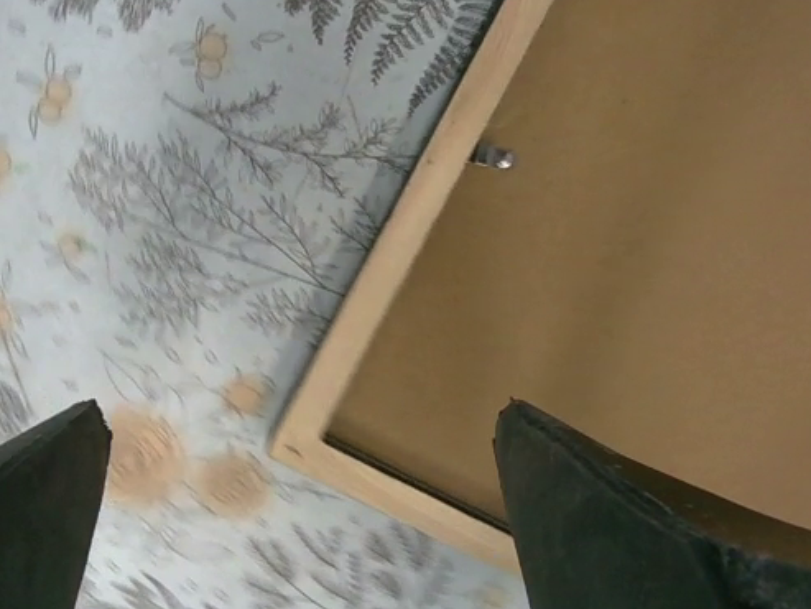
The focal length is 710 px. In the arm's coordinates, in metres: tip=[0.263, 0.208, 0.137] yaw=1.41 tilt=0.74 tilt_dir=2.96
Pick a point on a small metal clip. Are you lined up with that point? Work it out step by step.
Small metal clip: at (492, 157)
Going straight down, the gripper lands at: (297, 330)
Offset right in the image ≈ 0.074 m
Offset up in the image ≈ 0.066 m
Image right, in the arm's axes = (cos(yaw), sin(yaw)) = (cos(1.41), sin(1.41)) = (0.160, 0.987)
Image up, in the arm's axes = (-sin(yaw), cos(yaw)) = (-0.987, 0.160)
Move = offset right × image right + offset up × image up = 0.074 × (0.160, 0.987) + 0.066 × (-0.987, 0.160) = (-0.053, 0.084) m
Target = tip + move = (0.263, 0.208) + (-0.053, 0.084) = (0.210, 0.292) m
Distance to move = √((-0.053)² + 0.084²) = 0.099 m
Lined up (within 0.02 m)? 0.099 ≥ 0.02, so no
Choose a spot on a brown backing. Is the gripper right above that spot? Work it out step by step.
Brown backing: at (704, 280)
Going straight down, the gripper lands at: (297, 330)
Offset right in the image ≈ 0.161 m
Offset up in the image ≈ 0.019 m
Image right, in the arm's axes = (cos(yaw), sin(yaw)) = (cos(1.41), sin(1.41)) = (0.160, 0.987)
Image up, in the arm's axes = (-sin(yaw), cos(yaw)) = (-0.987, 0.160)
Move = offset right × image right + offset up × image up = 0.161 × (0.160, 0.987) + 0.019 × (-0.987, 0.160) = (0.007, 0.162) m
Target = tip + move = (0.263, 0.208) + (0.007, 0.162) = (0.270, 0.370) m
Distance to move = √(0.007² + 0.162²) = 0.162 m
Lined up (within 0.02 m)? 0.162 ≥ 0.02, so no
